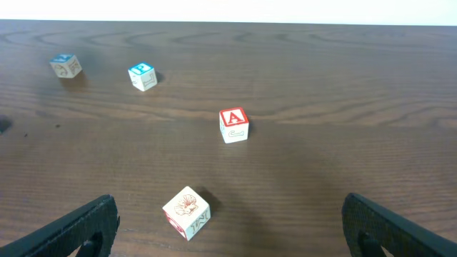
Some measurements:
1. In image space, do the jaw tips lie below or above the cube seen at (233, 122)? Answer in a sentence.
In the shot, the jaw tips are below the cube seen at (233, 122).
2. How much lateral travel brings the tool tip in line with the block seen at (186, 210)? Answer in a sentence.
The lateral move that lines the hand up with the block seen at (186, 210) is 3.5 cm left.
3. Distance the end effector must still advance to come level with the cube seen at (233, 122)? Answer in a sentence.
Along the gripper's pointing direction, the cube seen at (233, 122) lies ahead of the fingertips by 18.4 cm.
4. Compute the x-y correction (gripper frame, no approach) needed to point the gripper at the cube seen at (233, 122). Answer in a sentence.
In the end effector's frame, pointing the fingers straight at the cube seen at (233, 122) calls for a shift of 0.8 cm right and 3.9 cm down.
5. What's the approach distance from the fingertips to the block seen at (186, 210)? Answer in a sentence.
Looking down the gripper's axis, the fingertips are behind the block seen at (186, 210) by 8.2 cm.
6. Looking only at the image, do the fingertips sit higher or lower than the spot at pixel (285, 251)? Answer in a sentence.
The fingertips are higher in the image.
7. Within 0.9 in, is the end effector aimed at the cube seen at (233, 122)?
no
